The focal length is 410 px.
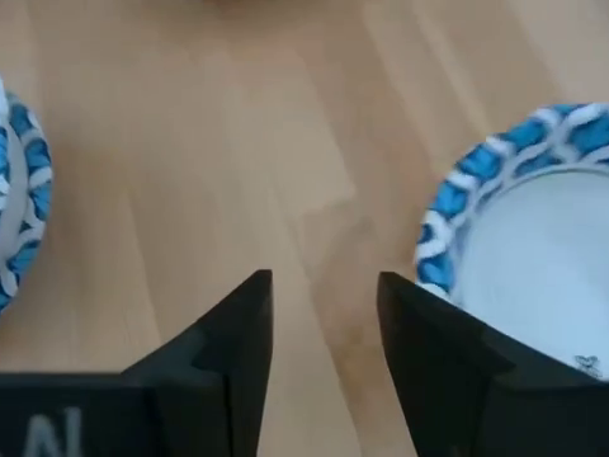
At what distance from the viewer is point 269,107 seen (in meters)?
0.27

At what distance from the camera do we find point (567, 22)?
0.900 feet

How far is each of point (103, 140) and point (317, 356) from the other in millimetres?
201

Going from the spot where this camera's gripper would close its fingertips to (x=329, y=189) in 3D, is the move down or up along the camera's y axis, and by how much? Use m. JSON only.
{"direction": "up", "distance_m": 0.043}

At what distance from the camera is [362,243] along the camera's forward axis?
9.60 inches

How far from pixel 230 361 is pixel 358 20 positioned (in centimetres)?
28.0

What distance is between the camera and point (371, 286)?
23.7 centimetres

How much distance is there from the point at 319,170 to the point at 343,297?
0.08 metres

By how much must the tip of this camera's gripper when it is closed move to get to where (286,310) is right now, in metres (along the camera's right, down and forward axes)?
(-0.015, 0.028, 0.126)

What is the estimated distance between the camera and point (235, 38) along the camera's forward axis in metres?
0.29

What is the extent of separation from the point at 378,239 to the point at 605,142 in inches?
4.96

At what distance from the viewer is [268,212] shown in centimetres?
25.2

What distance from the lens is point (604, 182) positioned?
0.23 meters

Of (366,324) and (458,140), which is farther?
(458,140)

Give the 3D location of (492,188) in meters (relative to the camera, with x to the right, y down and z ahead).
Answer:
(0.100, -0.021, 0.223)

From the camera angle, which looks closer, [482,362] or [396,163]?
[482,362]

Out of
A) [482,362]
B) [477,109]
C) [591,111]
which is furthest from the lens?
[477,109]

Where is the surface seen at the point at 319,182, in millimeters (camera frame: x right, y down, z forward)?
(9, -29, 256)

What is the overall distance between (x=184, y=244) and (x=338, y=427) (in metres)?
0.14

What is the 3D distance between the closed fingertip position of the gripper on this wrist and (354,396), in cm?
13.5

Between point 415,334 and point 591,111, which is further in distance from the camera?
point 591,111

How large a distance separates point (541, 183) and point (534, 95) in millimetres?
66

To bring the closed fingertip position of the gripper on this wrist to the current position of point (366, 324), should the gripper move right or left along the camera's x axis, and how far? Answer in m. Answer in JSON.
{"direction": "right", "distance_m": 0.030}

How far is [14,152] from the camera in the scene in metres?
0.20

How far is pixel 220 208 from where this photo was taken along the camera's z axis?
0.836ft

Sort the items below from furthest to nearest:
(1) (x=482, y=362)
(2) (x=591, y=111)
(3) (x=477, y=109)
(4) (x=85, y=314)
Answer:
(3) (x=477, y=109) → (4) (x=85, y=314) → (2) (x=591, y=111) → (1) (x=482, y=362)

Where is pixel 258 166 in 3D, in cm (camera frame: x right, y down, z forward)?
(-3.0, -3.9, 26.1)
